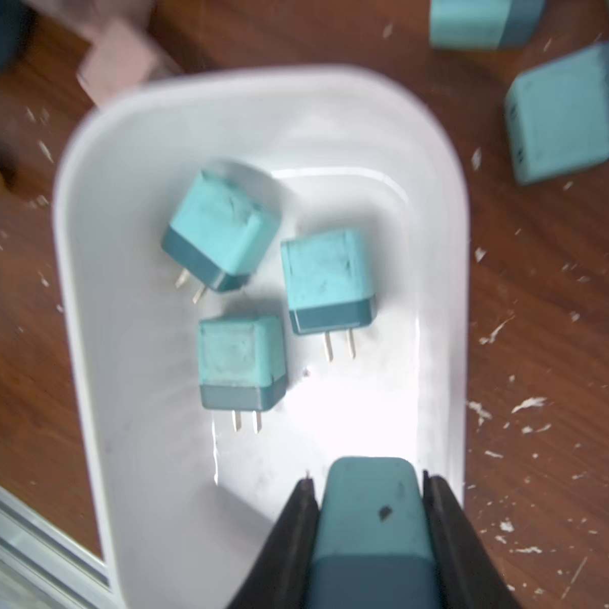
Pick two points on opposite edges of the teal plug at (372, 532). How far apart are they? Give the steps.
Real span: about 2.2 cm
Edges: (317, 532), (430, 532)
Apparent span = 430 - 317 = 113 px
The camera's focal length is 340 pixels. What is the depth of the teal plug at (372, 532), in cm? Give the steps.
Distance = focal length * real span / apparent span = 340 * 2.2 / 113 = 6.6 cm
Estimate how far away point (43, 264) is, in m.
0.222
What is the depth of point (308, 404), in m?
0.207
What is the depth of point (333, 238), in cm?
15.8
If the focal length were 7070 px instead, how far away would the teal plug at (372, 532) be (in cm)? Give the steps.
Distance = focal length * real span / apparent span = 7070 * 2.2 / 113 = 137.6 cm
